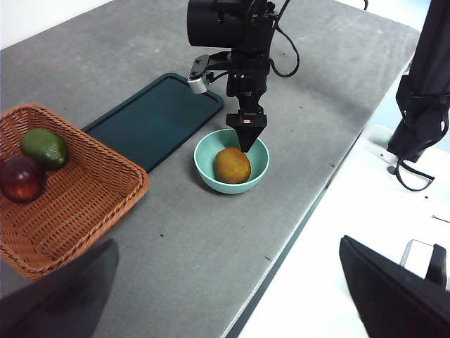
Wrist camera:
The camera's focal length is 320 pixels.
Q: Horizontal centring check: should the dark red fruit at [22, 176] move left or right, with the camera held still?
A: Right
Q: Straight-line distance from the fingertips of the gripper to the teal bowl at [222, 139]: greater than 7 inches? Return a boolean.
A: True
